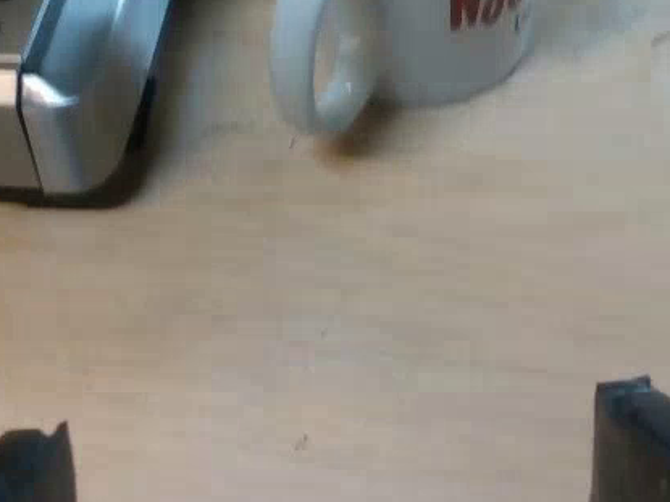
Q1. Which one is farther, camera-wise: the spot at pixel (142, 370) or the spot at pixel (157, 42)? Tell me briefly.
A1. Farther: the spot at pixel (157, 42)

Q2. Guess how far the spot at pixel (259, 254) is from the lens. Tell me briefly.
A2. Roughly 0.336 m from the viewpoint.

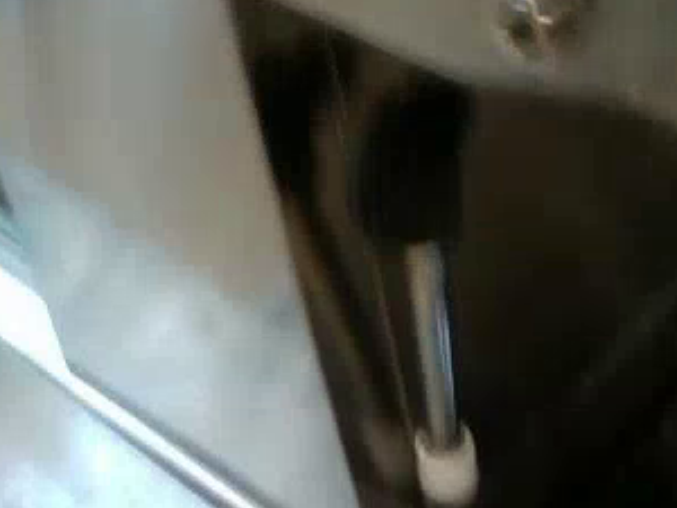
Q3. Which one is farther, camera-wise: the steam wand @ (434, 360) or the spot at pixel (62, 337)? Tell me briefly.
A3. Farther: the spot at pixel (62, 337)

Q4. Guess how far the spot at pixel (461, 305) is from the lens. Tell me briefly.
A4. Roughly 0.273 m from the viewpoint.

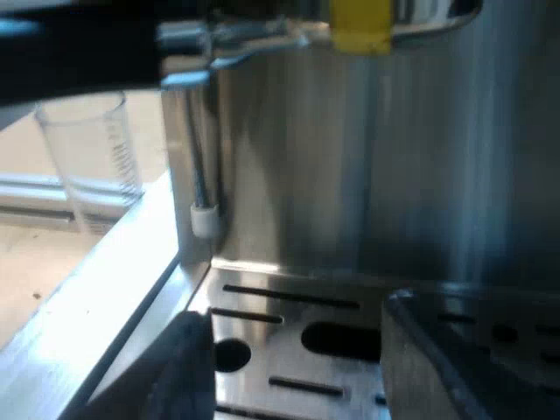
Q5. Which one is farther, camera-wise: the spot at pixel (128, 185) or the dark bar @ (80, 52)? Tell me briefly.
A5. Farther: the spot at pixel (128, 185)

Q6. Guess how far the thin steel wand @ (200, 176) is from the lens. Tell me briefly.
A6. Roughly 0.244 m from the viewpoint.

